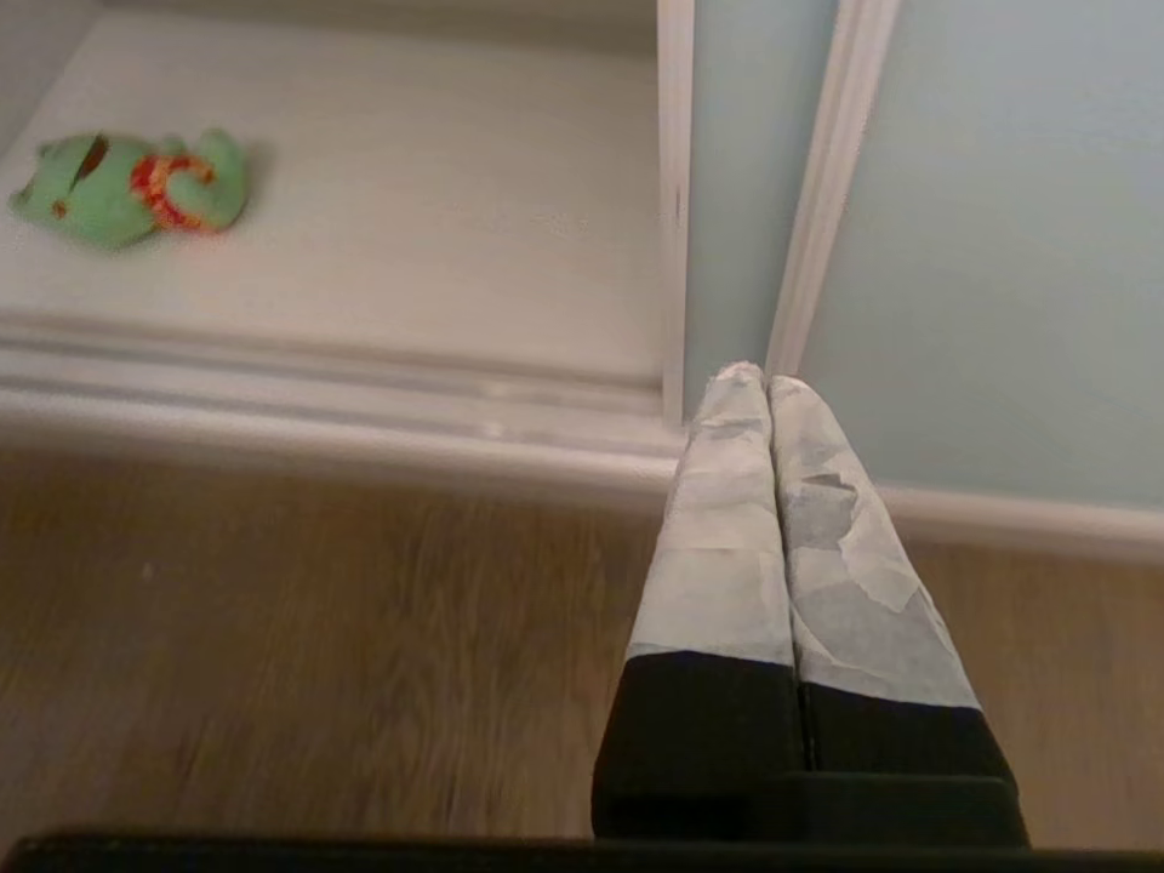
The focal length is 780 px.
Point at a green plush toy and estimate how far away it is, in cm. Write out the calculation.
Pixel: (121, 186)
Edge pixels: (126, 137), (129, 242)
Apparent size = √((129 - 126)² + (242 - 137)²) = 105 px
Real size ≈ 10.1 cm
Distance from the camera = focal length × real size / apparent size = 780 × 10.1 / 105 = 75.0 cm
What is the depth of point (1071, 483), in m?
0.66
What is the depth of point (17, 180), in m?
0.82
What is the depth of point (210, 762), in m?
0.66
